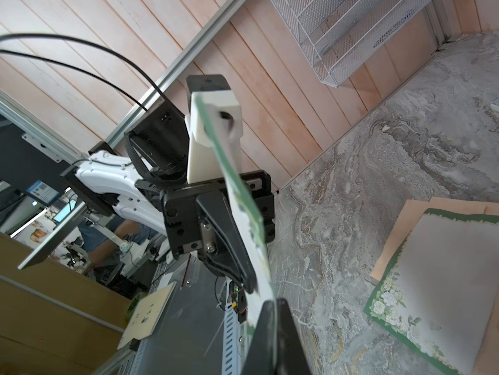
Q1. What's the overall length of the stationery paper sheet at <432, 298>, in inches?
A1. Approximately 6.8 inches.

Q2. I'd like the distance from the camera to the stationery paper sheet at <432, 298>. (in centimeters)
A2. The camera is 26.7 centimeters from the stationery paper sheet at <432, 298>.

